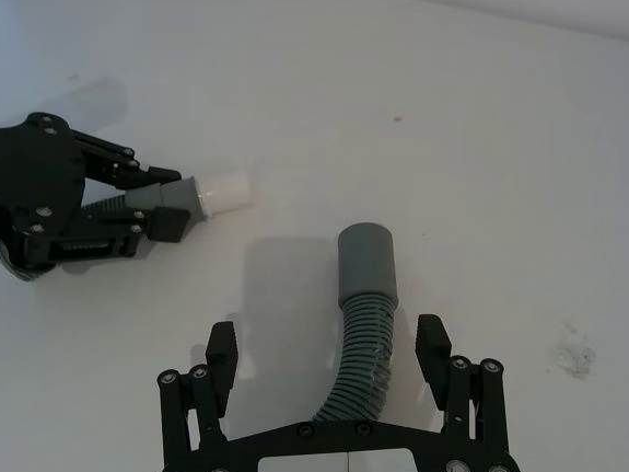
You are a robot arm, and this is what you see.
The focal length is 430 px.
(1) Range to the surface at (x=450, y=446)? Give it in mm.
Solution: ~107mm.
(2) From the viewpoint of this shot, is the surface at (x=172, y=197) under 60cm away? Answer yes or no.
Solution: Yes.
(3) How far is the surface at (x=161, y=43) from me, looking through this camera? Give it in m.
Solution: ~0.374m.
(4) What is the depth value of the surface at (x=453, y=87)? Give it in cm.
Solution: ~32.1cm.
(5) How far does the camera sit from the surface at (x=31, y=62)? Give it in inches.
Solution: ~14.5in.
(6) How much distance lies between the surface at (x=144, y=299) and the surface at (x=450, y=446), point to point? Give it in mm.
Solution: ~180mm.
